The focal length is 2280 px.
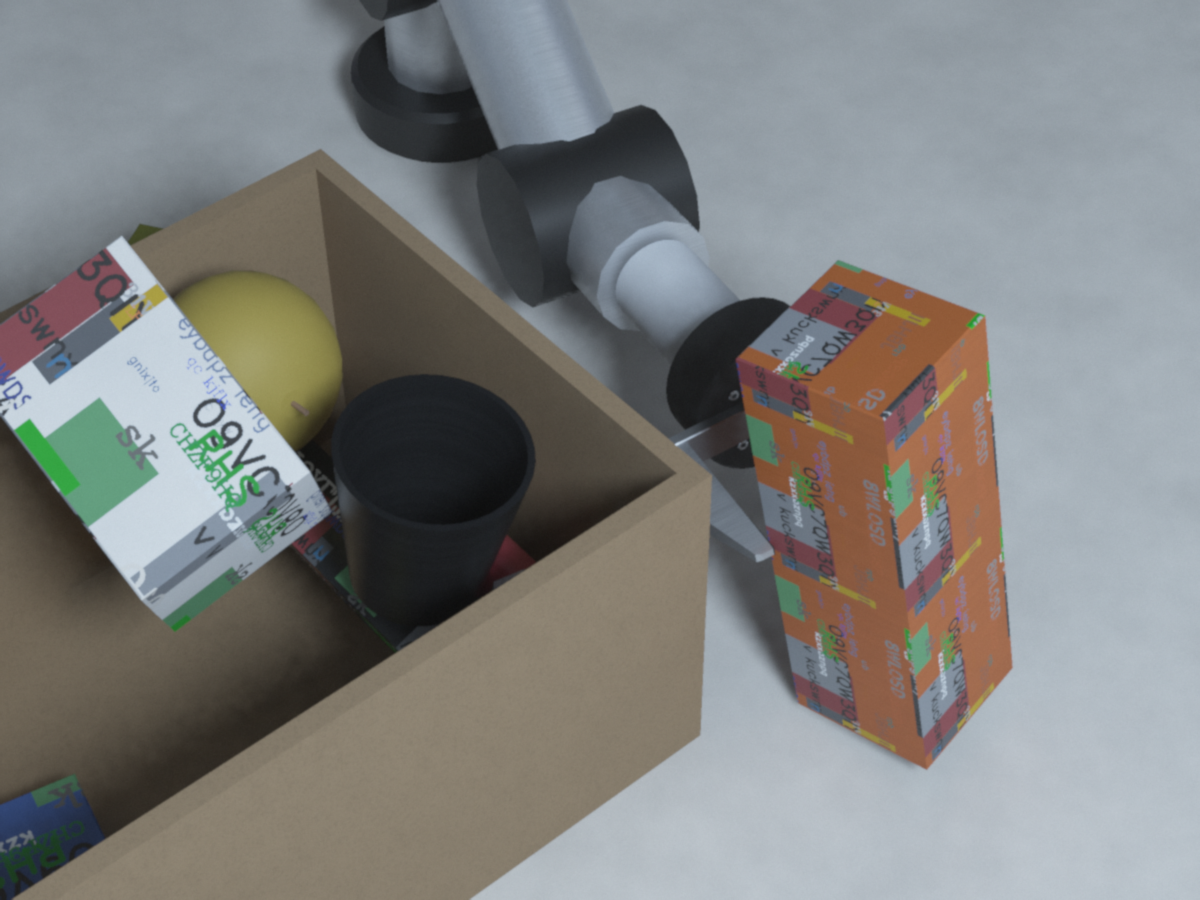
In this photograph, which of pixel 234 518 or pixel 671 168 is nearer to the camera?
pixel 234 518

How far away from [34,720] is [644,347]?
14.25 inches

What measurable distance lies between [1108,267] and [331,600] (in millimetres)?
456

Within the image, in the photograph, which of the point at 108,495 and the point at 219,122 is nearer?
the point at 108,495

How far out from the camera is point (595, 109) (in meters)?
1.113

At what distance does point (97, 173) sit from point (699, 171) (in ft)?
1.100

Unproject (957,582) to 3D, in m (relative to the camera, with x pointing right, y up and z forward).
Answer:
(0.146, -0.054, 0.930)

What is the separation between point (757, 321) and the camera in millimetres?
988

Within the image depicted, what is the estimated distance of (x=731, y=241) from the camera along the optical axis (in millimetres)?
1228

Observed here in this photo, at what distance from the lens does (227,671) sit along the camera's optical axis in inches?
40.44

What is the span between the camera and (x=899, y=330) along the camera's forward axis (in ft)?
2.839

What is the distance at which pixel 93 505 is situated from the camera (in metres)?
0.849

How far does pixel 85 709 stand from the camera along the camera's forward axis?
1013mm

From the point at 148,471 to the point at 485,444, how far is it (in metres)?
0.139

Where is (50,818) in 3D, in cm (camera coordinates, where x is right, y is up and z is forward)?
(-22.7, -15.2, 94.1)

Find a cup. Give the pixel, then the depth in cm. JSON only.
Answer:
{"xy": [427, 478], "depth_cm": 93.8}

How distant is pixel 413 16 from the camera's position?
1.225 metres

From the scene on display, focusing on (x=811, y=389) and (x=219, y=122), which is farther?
(x=219, y=122)
